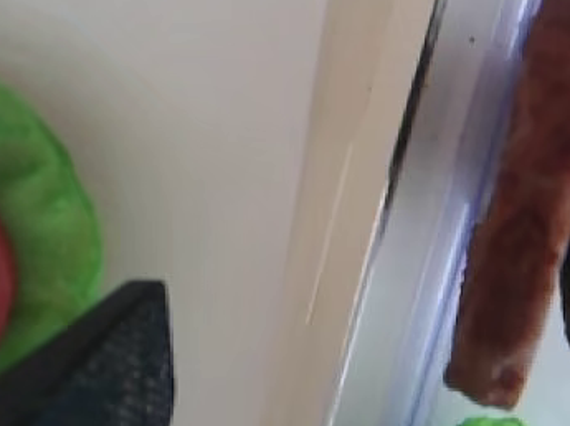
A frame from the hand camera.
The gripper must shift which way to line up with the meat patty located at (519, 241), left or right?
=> right
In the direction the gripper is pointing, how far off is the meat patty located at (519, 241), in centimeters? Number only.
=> 1.3
